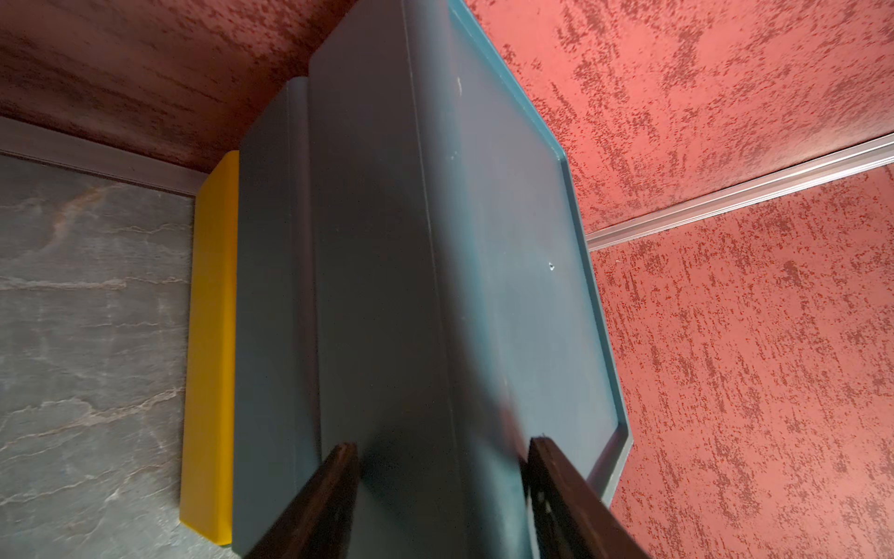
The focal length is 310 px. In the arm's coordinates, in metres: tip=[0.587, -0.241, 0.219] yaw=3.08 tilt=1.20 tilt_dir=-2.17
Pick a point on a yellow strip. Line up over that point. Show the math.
Yellow strip: pixel (206, 482)
Going straight down, the gripper lands at: (443, 454)
Error right in the picture ~ -0.010 m
Error up in the picture ~ -0.015 m
Picture right, in the arm's axes = (cos(yaw), sin(yaw)) = (cos(3.08), sin(3.08)) = (-0.998, 0.062)
Picture up, in the arm's axes = (-sin(yaw), cos(yaw)) = (-0.062, -0.998)
Move = error right * picture right + error up * picture up = -0.010 * (-0.998, 0.062) + (-0.015) * (-0.062, -0.998) = (0.011, 0.014) m
Goal = tip + move = (0.587, -0.241) + (0.011, 0.014) = (0.598, -0.227) m
Distance to move = sqrt(0.011**2 + 0.014**2) = 0.018 m
Lined up already (within 0.02 m)? 0.018 < 0.02, so yes
